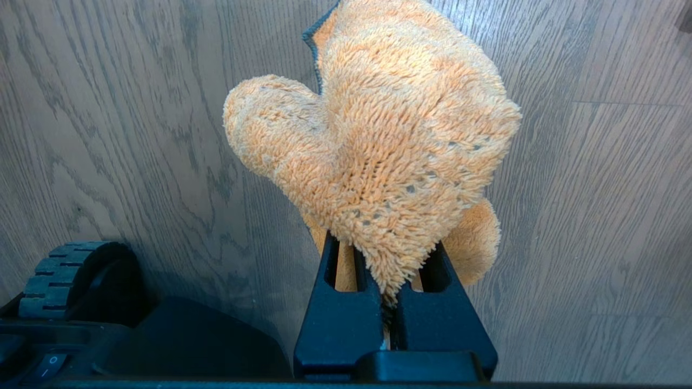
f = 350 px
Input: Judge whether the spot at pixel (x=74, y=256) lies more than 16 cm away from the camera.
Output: Yes
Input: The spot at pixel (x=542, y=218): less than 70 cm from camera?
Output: Yes
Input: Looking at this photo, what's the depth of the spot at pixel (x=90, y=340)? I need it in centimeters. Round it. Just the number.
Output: 33
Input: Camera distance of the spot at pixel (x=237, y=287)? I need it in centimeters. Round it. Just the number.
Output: 51
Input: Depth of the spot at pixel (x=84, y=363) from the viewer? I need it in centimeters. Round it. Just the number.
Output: 31
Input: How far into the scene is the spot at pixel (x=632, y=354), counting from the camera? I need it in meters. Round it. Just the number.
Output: 0.54
